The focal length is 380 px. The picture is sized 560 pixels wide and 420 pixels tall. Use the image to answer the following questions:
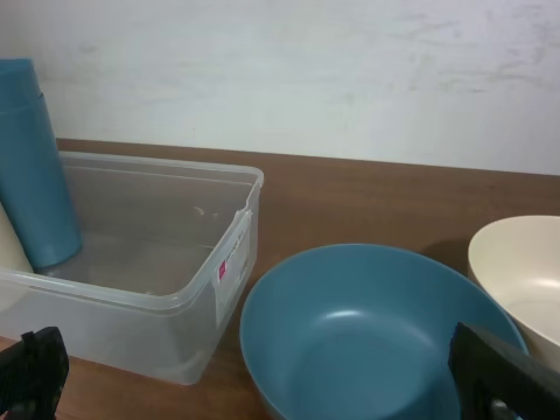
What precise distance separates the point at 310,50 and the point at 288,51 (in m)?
0.033

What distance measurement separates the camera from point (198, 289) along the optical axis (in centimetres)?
22.7

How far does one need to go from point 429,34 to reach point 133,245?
1.518 ft

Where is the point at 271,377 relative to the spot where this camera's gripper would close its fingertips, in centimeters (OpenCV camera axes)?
(0.2, 7.9, 16.2)

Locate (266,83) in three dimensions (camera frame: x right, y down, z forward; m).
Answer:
(-0.022, -0.198, 0.592)

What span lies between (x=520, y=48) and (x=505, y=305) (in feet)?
1.128

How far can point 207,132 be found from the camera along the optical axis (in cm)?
65.9

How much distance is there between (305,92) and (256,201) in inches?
12.53

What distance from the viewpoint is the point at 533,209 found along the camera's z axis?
1.606 ft

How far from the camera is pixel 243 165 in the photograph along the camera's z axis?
0.616m

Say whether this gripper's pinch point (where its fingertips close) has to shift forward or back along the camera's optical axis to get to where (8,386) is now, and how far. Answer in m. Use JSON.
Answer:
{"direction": "back", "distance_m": 0.025}

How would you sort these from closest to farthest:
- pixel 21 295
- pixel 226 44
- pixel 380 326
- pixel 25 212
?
pixel 21 295
pixel 380 326
pixel 25 212
pixel 226 44

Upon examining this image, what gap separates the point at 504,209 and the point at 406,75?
0.220 metres

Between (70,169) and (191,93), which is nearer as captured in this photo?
(70,169)

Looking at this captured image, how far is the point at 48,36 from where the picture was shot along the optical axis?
633 mm

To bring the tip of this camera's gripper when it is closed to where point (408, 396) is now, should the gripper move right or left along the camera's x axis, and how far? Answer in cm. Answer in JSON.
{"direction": "right", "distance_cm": 9.6}

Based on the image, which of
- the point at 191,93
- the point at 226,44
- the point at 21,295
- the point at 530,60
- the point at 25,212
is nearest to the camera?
the point at 21,295

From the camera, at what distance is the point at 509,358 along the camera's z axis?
0.257ft

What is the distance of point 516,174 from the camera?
0.572 meters

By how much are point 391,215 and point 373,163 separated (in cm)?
15.0

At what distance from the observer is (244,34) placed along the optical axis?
56.1cm

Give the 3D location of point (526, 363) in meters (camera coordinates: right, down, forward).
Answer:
(0.047, 0.030, 0.077)

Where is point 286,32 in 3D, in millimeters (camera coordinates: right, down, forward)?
(8, -257, 547)

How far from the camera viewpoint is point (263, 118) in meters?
0.623

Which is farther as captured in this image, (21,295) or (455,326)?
(455,326)

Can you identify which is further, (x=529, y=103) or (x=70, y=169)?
(x=529, y=103)

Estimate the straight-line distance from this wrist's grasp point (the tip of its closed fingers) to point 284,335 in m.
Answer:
0.204
